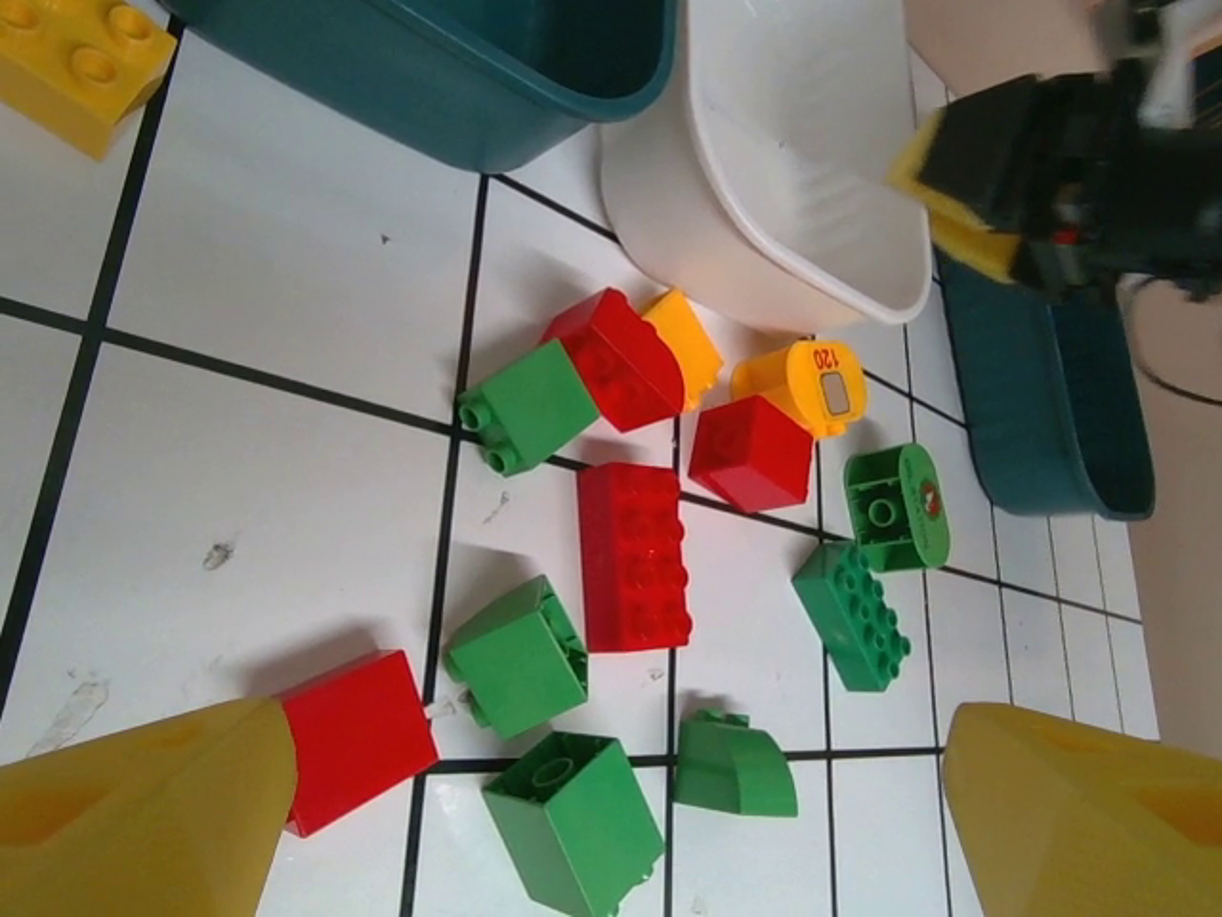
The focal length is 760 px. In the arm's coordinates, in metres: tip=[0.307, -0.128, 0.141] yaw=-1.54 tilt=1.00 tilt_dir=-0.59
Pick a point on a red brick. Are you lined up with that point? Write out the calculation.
Red brick: at (354, 736)
Spot straight below the gripper: (260, 714)
Error right in the picture ≈ 0.019 m
Error up in the picture ≈ -0.006 m
Picture right, in the arm's axes = (cos(yaw), sin(yaw)) = (cos(-1.54), sin(-1.54)) = (0.031, -1.000)
Picture up, in the arm's axes = (-sin(yaw), cos(yaw)) = (1.000, 0.031)
Move = error right × picture right + error up × picture up = 0.019 × (0.031, -1.000) + (-0.006) × (1.000, 0.031) = (-0.005, -0.019) m
Target = tip + move = (0.307, -0.128) + (-0.005, -0.019) = (0.302, -0.147) m
Length of the move = √((-0.005)² + (-0.019)²) = 0.01965 m
Lined up (within 0.02 m)? 0.01965 < 0.02, so yes
